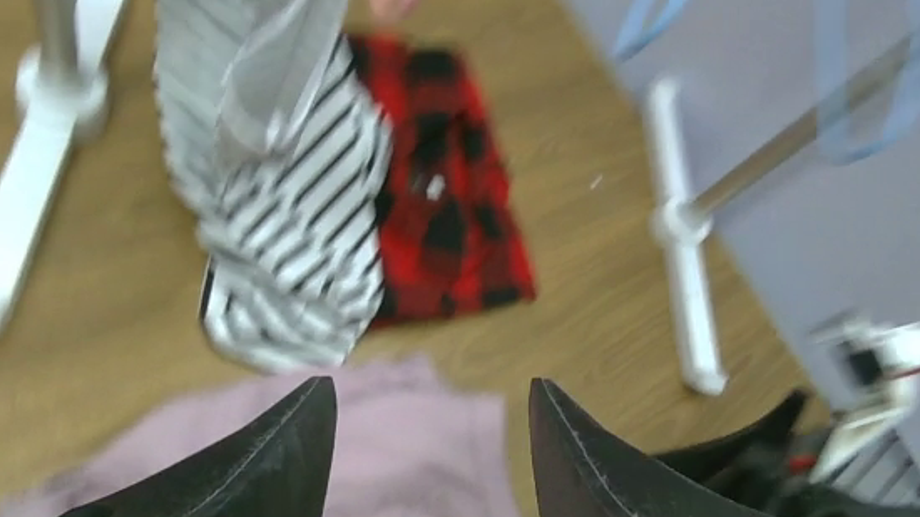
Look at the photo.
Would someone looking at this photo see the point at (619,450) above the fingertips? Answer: No.
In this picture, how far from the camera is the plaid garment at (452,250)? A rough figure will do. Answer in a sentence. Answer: Seen from the camera, the plaid garment at (452,250) lies at a depth of 0.54 metres.
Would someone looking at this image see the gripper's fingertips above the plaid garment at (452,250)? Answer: No.
